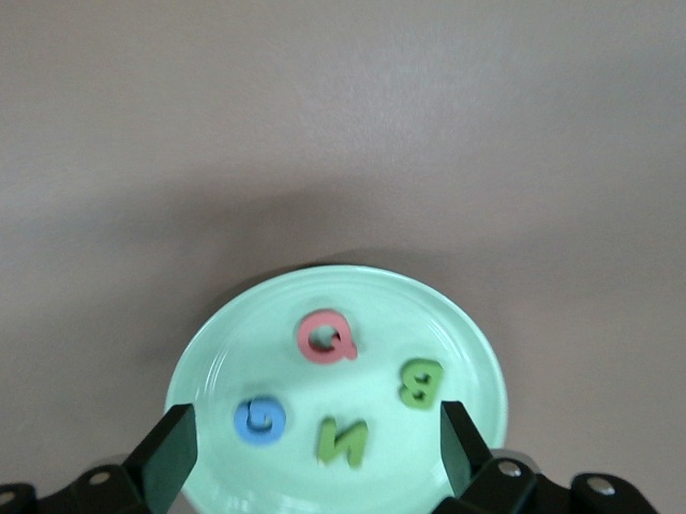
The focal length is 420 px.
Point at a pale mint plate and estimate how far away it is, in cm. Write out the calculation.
Position in the image: (243, 358)
Endpoints: (168, 389), (505, 389)
Size in the image = 505 - 168 = 337 px
Physical size ≈ 19.0 cm
Depth = focal length * physical size / size in the image = 420 * 19.0 / 337 = 23.7 cm
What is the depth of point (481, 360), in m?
0.24
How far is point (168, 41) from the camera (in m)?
0.21
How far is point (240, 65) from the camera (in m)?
0.21
